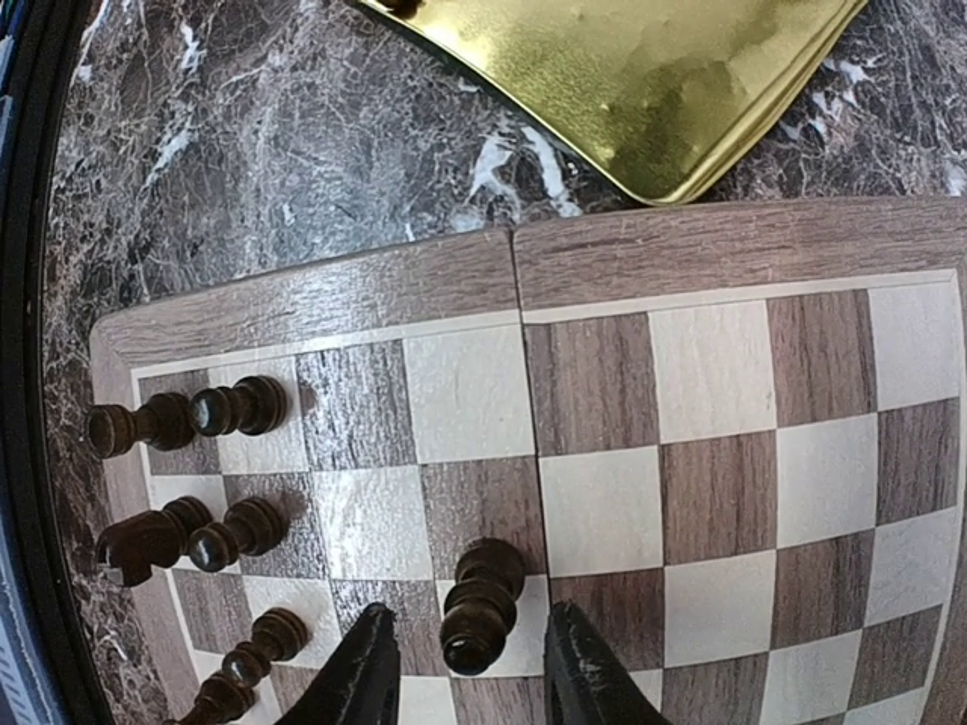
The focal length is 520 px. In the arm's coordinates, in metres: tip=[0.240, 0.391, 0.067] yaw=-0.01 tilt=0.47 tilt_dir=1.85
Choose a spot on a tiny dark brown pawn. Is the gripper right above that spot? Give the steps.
Tiny dark brown pawn: pixel (478, 607)
Going straight down, the gripper lands at: (471, 627)
Error right in the image ≈ 0.002 m
Error up in the image ≈ 0.007 m
Image right, in the arm's axes = (cos(yaw), sin(yaw)) = (cos(-0.01), sin(-0.01)) = (1.000, -0.010)
Image up, in the arm's axes = (-sin(yaw), cos(yaw)) = (0.010, 1.000)
Move = error right × image right + error up × image up = 0.002 × (1.000, -0.010) + 0.007 × (0.010, 1.000) = (0.002, 0.007) m
Goal = tip + move = (0.240, 0.391) + (0.002, 0.007) = (0.242, 0.398) m
Length of the move = √(0.002² + 0.007²) = 0.007 m
Lined up (within 0.02 m)? 0.007 < 0.02, so yes
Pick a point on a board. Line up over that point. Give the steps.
Board: pixel (700, 404)
Going straight down, the gripper lands at: (471, 627)
Error right in the image ≈ 0.050 m
Error up in the image ≈ 0.042 m
Image right, in the arm's axes = (cos(yaw), sin(yaw)) = (cos(-0.01), sin(-0.01)) = (1.000, -0.010)
Image up, in the arm's axes = (-sin(yaw), cos(yaw)) = (0.010, 1.000)
Move = error right × image right + error up × image up = 0.050 × (1.000, -0.010) + 0.042 × (0.010, 1.000) = (0.050, 0.042) m
Goal = tip + move = (0.240, 0.391) + (0.050, 0.042) = (0.290, 0.433) m
Length of the move = √(0.050² + 0.042²) = 0.065 m
Lined up to begin with (within 0.02 m)? 0.065 ≥ 0.02, so no
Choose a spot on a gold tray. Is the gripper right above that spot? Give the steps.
Gold tray: pixel (659, 89)
Going straight down, the gripper lands at: (471, 627)
Error right in the image ≈ 0.051 m
Error up in the image ≈ 0.135 m
Image right, in the arm's axes = (cos(yaw), sin(yaw)) = (cos(-0.01), sin(-0.01)) = (1.000, -0.010)
Image up, in the arm's axes = (-sin(yaw), cos(yaw)) = (0.010, 1.000)
Move = error right × image right + error up × image up = 0.051 × (1.000, -0.010) + 0.135 × (0.010, 1.000) = (0.052, 0.134) m
Goal = tip + move = (0.240, 0.391) + (0.052, 0.134) = (0.292, 0.525) m
Length of the move = √(0.052² + 0.134²) = 0.144 m
Lined up (within 0.02 m)? 0.144 ≥ 0.02, so no
